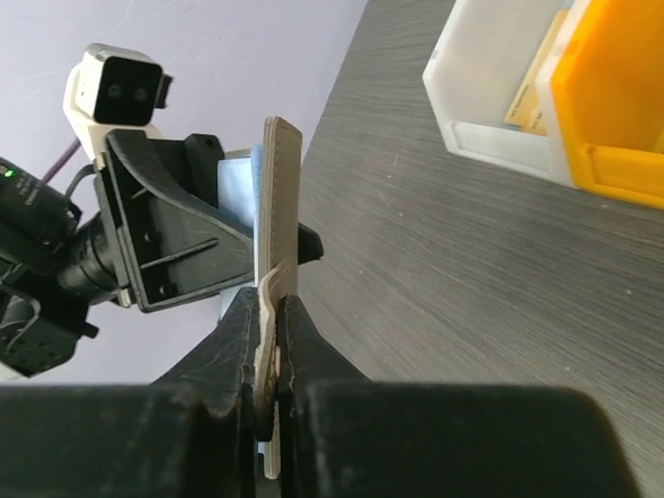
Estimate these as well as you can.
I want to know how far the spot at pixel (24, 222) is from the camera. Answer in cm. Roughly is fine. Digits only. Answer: 28
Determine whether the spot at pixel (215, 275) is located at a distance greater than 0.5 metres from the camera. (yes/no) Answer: No
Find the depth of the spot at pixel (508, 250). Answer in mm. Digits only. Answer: 349
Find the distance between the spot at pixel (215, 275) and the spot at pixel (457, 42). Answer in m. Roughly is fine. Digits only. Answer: 0.24
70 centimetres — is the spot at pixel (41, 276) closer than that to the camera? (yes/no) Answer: Yes
